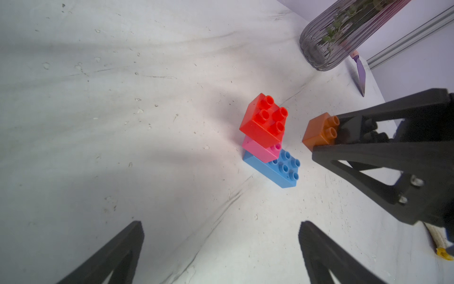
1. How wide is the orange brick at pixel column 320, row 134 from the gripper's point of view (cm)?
I'd estimate 2.6 cm.
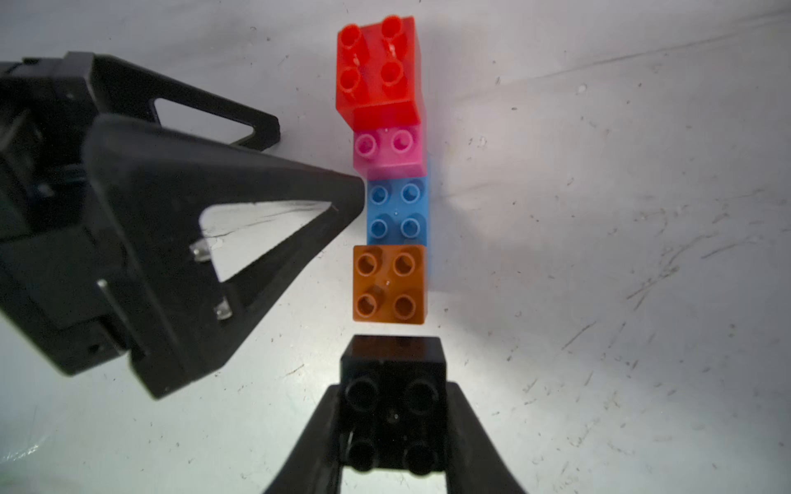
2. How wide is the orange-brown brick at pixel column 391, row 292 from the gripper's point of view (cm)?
I'd estimate 3.2 cm.
